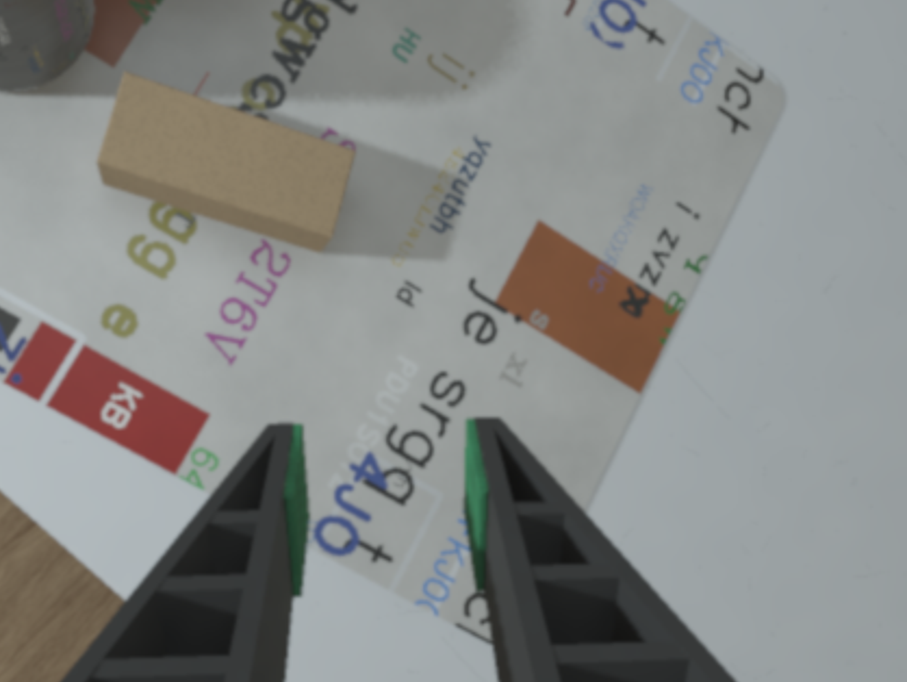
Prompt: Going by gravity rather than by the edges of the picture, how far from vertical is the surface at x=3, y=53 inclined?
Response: Around 0°

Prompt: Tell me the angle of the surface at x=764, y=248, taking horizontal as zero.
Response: Around 0°

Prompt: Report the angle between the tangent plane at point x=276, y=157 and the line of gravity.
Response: Around 90°

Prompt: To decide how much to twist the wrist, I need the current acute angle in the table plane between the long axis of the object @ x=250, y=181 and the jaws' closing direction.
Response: Around 17°

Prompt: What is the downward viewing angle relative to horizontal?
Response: Around 72°

